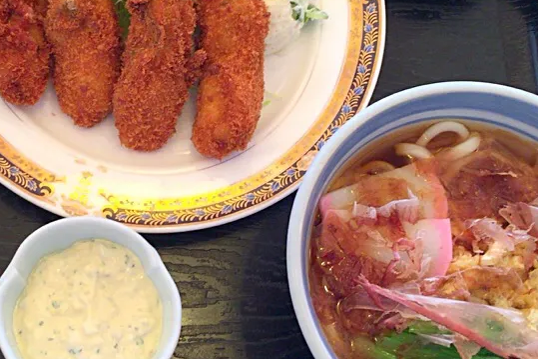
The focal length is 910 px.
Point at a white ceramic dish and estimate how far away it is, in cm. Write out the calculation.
Location: (63, 242)
Opposite edges: (9, 266), (175, 346)
Size in pixels = √((175 - 9)² + (346 - 266)²) = 184 px
Real size ≈ 8.5 cm
Depth = focal length · real size / size in pixels = 910 · 8.5 / 184 = 42.0 cm
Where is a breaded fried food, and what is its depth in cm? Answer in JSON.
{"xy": [157, 45], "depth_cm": 47.9}
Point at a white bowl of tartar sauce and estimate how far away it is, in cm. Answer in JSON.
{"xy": [87, 312], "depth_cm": 42.3}
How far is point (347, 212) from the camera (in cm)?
42.2
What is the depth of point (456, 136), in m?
0.435
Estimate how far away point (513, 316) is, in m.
0.407
